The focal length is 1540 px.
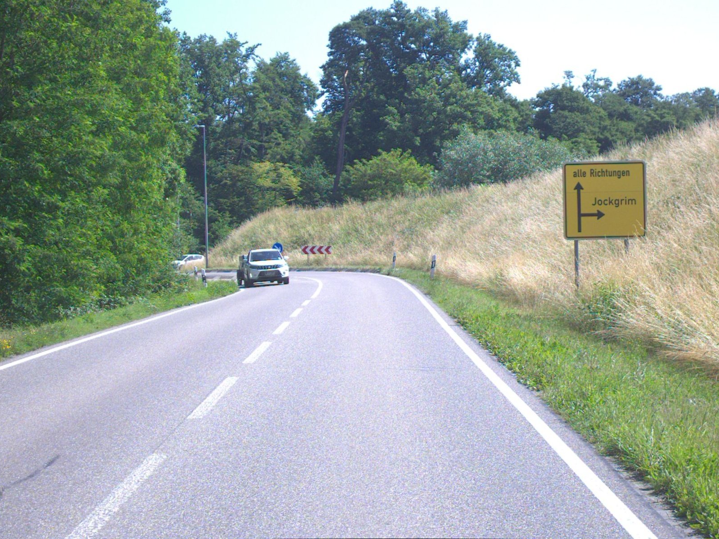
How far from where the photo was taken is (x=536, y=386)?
51.8 ft

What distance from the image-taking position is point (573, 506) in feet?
28.8

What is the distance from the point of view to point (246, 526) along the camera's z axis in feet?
26.6

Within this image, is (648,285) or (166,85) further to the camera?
(166,85)

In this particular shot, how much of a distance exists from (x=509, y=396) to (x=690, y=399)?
7.92ft

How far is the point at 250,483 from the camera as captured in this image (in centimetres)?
949

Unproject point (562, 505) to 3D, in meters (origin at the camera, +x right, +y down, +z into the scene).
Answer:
(1.16, 1.35, 8.82)

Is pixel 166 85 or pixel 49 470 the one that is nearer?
pixel 49 470

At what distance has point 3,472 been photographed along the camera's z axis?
985cm

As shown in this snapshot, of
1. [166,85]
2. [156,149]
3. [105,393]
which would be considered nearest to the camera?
[105,393]

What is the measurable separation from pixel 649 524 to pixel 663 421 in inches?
111

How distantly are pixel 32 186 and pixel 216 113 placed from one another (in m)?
28.5

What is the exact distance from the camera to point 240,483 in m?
9.64

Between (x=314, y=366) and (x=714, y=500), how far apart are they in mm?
10187

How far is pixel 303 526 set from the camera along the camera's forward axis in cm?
822

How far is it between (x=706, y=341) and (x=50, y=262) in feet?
73.5

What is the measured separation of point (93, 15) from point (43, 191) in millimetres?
4420

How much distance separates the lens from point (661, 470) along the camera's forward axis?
9.55 m

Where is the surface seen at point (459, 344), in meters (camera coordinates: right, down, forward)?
(1.43, 1.06, 21.97)

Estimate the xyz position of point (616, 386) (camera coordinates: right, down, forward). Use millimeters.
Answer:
(2312, 1047, 13802)

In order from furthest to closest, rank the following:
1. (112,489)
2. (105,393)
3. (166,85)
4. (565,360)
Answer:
(166,85) → (565,360) → (105,393) → (112,489)

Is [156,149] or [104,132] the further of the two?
[156,149]

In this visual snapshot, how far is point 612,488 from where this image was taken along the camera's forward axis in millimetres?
9446
